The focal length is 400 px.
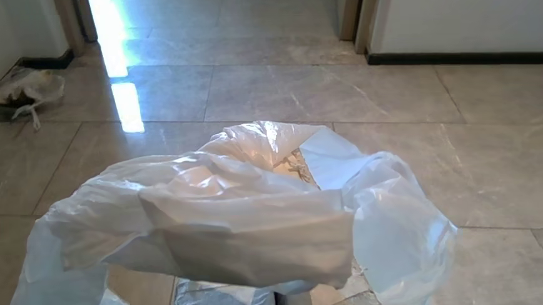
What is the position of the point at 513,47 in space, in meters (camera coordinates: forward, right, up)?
(1.595, 0.878, 0.385)

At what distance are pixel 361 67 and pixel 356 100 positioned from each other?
0.234 meters

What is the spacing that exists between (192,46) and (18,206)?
1000mm

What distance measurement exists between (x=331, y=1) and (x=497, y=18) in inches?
32.13

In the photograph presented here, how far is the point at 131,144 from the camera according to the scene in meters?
1.213

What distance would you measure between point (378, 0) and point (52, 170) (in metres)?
1.239

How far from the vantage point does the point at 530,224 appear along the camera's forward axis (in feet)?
3.369

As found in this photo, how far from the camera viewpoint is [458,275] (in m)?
0.911

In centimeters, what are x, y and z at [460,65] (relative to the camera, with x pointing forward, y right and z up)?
(160.7, 69.8, 32.3)

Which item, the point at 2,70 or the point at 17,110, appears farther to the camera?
the point at 2,70

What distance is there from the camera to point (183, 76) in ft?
5.020

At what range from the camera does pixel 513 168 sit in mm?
1180

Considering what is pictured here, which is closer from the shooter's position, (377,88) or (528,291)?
(528,291)

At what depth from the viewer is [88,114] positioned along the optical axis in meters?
1.332

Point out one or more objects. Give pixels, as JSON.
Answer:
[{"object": "trash bag", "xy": [226, 222]}]

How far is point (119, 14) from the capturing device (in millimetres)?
1993

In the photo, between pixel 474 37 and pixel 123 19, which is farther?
pixel 123 19

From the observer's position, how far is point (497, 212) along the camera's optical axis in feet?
3.454
